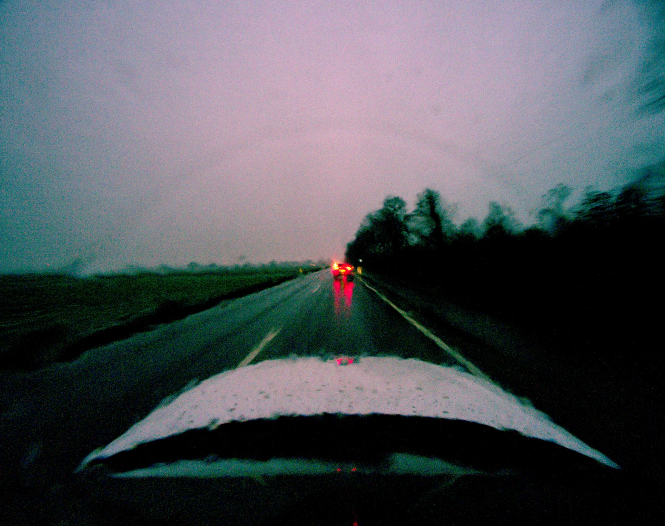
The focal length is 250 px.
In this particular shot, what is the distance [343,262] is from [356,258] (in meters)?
53.7

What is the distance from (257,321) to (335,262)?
16588 millimetres

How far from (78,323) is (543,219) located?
21.0 meters

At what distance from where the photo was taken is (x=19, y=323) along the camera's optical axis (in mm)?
13287

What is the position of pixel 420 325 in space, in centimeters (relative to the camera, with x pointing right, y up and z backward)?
(202, -154, -607)

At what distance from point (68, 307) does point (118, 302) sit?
2892 millimetres

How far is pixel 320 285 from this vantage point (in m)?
17.5

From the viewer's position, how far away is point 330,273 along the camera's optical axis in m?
23.2

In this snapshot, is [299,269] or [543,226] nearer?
[543,226]

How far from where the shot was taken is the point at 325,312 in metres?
7.93

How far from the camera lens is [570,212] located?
13778mm

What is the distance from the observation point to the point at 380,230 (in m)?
45.0

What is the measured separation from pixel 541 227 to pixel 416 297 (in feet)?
18.7

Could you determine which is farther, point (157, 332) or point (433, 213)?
point (433, 213)

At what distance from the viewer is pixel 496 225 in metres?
44.8

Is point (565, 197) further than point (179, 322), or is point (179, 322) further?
point (565, 197)

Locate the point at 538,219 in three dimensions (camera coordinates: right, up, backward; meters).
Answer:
(7.15, 1.47, -8.85)

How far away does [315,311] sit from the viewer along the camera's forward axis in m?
7.93

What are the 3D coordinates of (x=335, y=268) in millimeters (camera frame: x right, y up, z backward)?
(-123, -645, -23200)

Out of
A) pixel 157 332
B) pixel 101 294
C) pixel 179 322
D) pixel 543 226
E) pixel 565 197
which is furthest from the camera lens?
pixel 565 197

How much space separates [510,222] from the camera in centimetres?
4336

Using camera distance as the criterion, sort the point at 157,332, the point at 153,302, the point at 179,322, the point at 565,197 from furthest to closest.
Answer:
the point at 565,197 > the point at 153,302 > the point at 179,322 > the point at 157,332

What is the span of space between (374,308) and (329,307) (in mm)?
1565
